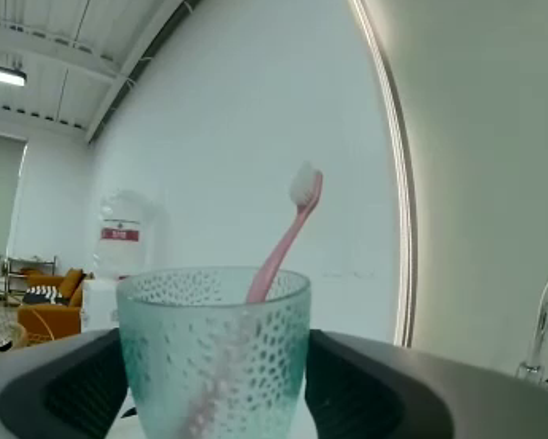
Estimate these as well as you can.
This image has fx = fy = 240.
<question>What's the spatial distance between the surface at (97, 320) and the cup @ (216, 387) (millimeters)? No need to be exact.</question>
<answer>1220</answer>
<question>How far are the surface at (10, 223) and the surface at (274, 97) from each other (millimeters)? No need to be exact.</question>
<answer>4127</answer>
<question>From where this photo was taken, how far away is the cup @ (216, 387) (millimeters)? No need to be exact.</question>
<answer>61</answer>
